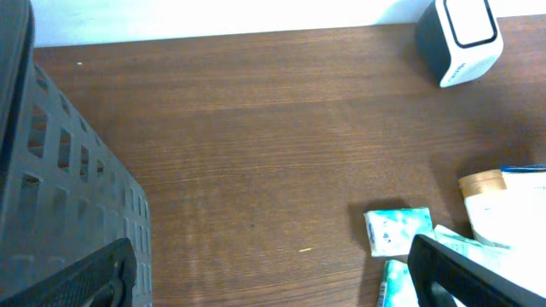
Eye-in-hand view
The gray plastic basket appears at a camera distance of 0.15 m.
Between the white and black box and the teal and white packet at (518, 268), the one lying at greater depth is the white and black box.
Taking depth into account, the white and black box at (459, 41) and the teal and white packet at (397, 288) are 0.36 m apart.
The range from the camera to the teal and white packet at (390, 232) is 0.34 m.
